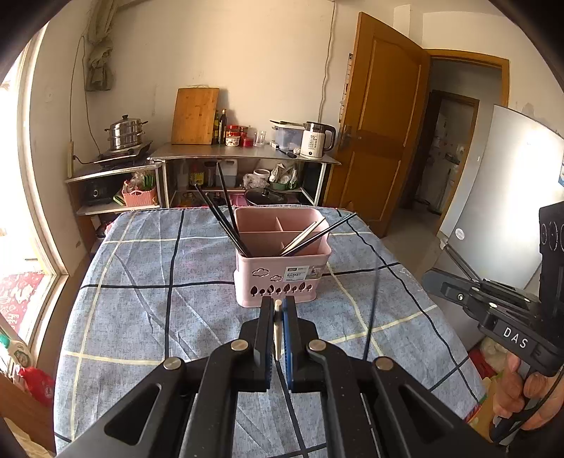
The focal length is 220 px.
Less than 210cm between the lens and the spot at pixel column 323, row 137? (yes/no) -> yes
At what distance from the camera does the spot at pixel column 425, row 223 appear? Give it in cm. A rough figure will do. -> 270cm or so.
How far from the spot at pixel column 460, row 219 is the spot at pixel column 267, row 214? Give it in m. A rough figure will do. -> It's about 0.97m.
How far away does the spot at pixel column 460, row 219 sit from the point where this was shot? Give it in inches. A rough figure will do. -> It's 30in away.
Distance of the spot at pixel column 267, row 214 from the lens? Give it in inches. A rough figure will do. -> 15in from the camera.
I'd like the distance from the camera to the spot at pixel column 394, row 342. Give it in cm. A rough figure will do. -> That's 32cm.
